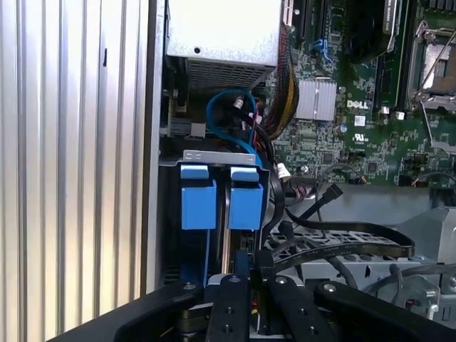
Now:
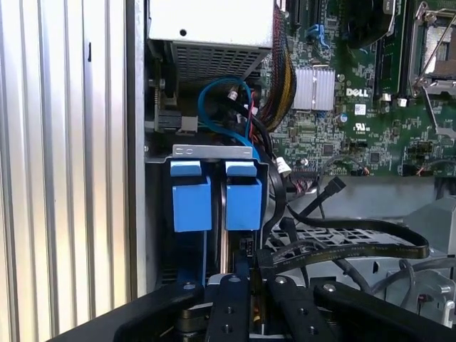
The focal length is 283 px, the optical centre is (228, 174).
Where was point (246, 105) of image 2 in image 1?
[251, 114]
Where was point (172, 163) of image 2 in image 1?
[182, 167]
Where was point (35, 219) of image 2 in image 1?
[47, 213]
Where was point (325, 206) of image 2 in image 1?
[322, 212]
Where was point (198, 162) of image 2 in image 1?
[206, 167]
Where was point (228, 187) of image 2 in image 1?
[232, 189]
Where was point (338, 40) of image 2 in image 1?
[341, 54]
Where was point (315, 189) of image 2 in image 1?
[314, 196]
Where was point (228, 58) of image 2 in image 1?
[236, 72]
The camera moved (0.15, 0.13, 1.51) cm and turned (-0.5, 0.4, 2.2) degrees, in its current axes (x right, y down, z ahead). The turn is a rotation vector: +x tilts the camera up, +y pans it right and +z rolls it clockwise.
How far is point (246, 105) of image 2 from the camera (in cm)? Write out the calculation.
In image 1: (251, 114)
Lens distortion: small
Without the rotation = (251, 114) rotated by (0.5, -0.4, -2.2) degrees = (247, 111)
Parallax in y = 111 - 105 = 6 px, too small to triangulate
Depth by eye ≈ 22.4 cm
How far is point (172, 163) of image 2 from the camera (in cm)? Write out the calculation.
In image 1: (182, 167)
Lens distortion: small
Without the rotation = (182, 167) rotated by (0.5, -0.4, -2.2) degrees = (180, 166)
Parallax in x = 180 - 172 = 8 px, too small to triangulate
Depth by eye ≈ 14.9 cm
